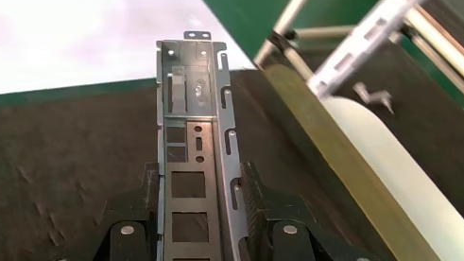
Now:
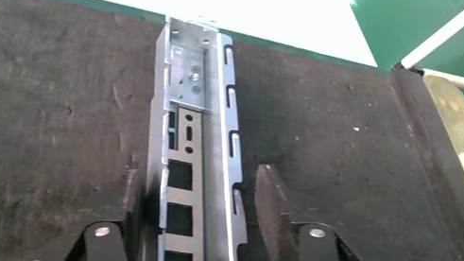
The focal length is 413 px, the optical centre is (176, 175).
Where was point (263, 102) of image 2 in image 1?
[141, 136]
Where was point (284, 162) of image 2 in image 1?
hidden
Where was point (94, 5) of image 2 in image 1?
out of view
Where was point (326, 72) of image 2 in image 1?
hidden
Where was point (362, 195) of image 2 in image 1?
hidden
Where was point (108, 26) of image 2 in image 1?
out of view
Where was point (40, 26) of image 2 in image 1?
out of view
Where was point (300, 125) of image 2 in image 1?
hidden
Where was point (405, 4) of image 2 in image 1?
out of view
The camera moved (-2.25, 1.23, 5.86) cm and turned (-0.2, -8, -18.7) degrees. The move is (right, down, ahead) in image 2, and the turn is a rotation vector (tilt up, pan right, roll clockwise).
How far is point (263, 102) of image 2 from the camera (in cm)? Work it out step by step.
Match in image 1: (141, 136)
Lens distortion: small
With the camera's turn undone = (141, 136) rotated by (0.2, 8, 18.7) degrees = (212, 135)
Disparity in x = 212 − 263 = -51 px
Pixels from centre = 212 − 176 = 36 px
Depth = (focal length × move right − pixels from centre × move ahead) ÷ disparity = (413 × (-2.25) − 36 × 5.86) ÷ (-51) = (-929.25 − 210.96) ÷ (-51) = -1140.21 ÷ (-51) = 22.4 cm
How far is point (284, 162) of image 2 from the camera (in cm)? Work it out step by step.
Match in image 1: hidden, so can't triangulate
Estimated depth ≈ 21.2 cm
